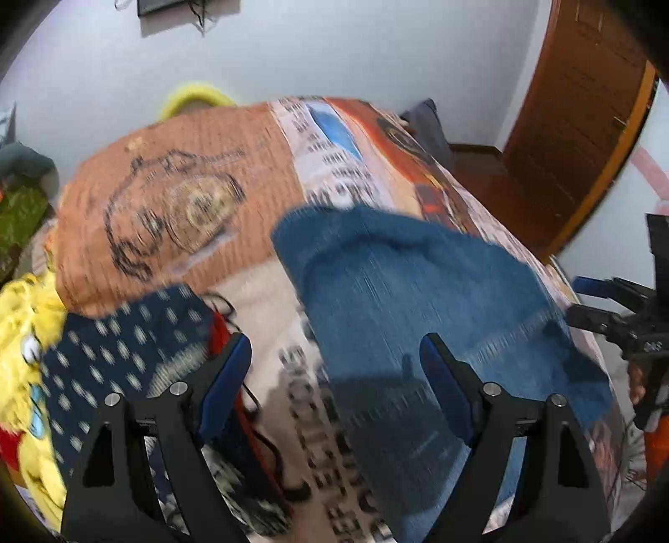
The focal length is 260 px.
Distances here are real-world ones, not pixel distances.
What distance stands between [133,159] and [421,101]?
4.804ft

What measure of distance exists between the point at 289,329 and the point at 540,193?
2.040 meters

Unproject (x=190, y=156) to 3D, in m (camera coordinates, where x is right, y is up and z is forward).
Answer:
(-0.236, 0.185, 0.343)

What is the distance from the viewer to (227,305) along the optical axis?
0.920ft

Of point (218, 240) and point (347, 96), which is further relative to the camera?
point (347, 96)

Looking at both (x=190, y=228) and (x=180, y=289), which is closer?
(x=180, y=289)

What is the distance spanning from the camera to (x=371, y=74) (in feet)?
3.266

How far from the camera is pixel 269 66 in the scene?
2.702 ft

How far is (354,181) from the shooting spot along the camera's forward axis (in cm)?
32.9

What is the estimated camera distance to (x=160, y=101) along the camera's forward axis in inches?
28.78

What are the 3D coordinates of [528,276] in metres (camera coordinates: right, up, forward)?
(0.178, -0.007, 0.188)

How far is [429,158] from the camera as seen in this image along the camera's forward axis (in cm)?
48.0

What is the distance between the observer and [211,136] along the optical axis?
0.371m

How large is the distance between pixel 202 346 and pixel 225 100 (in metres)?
1.123

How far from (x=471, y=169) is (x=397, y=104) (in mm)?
688

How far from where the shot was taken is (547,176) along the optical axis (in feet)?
4.207

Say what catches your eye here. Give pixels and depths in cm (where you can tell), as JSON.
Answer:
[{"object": "yellow plush toy", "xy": [25, 347]}, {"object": "dark line drawing", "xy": [167, 201], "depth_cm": 29.5}, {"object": "bedspread", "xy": [284, 318], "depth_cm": 25.5}, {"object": "jeans", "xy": [418, 301], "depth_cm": 16.9}]

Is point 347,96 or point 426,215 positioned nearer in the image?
point 426,215
